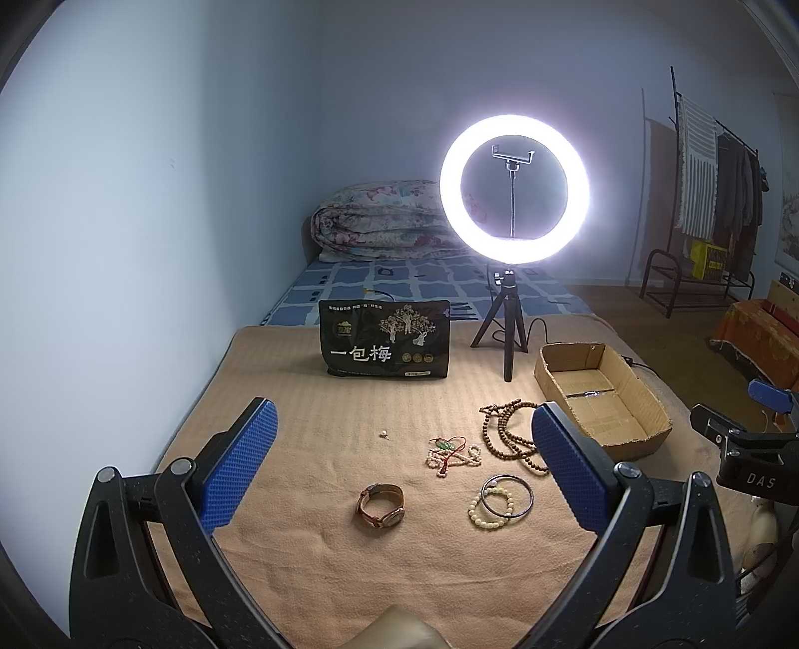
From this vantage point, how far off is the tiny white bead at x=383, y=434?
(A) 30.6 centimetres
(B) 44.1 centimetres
B
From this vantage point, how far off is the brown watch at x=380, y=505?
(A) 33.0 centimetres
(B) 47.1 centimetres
A
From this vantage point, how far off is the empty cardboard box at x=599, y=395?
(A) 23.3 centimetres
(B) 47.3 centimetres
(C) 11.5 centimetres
B
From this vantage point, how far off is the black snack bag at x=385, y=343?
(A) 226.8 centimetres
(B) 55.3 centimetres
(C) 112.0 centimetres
B
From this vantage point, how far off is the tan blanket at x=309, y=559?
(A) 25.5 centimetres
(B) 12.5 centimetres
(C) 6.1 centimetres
A
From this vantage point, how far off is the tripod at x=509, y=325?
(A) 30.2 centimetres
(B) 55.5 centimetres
B
